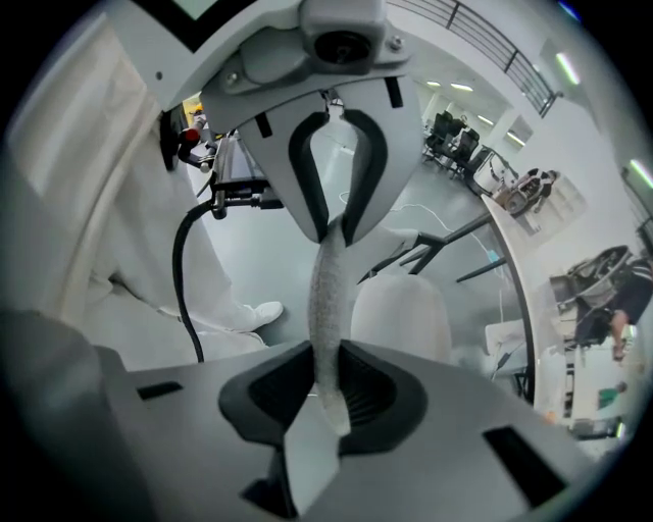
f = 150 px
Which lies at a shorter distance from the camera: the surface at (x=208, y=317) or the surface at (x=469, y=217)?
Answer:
the surface at (x=208, y=317)
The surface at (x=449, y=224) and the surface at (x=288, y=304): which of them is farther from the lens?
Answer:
the surface at (x=449, y=224)
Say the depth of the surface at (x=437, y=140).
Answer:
about 2067 millimetres
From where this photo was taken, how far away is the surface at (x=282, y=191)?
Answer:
about 80 millimetres
